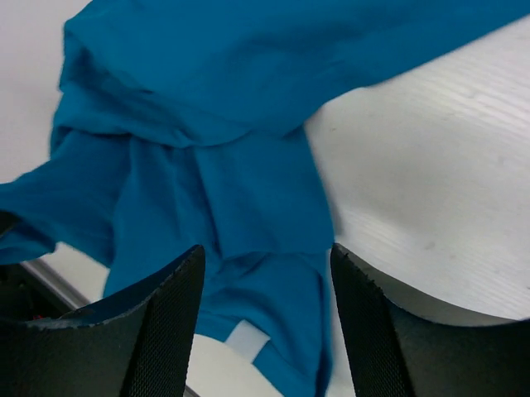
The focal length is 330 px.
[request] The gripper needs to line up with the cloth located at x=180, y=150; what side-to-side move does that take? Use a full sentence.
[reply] The left/right gap between the gripper fingers and the cloth located at x=180, y=150 measures 2.8 in to the left.
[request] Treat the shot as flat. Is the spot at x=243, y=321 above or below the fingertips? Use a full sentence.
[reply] The spot at x=243, y=321 appears below the fingertips in the shot.
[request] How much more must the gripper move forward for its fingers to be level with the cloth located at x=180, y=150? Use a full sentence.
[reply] Moving straight along its axis, the tool tip reaches the level of the cloth located at x=180, y=150 after 4.5 in.
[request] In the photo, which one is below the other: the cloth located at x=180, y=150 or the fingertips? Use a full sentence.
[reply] The fingertips appear below the cloth located at x=180, y=150 in the photo.
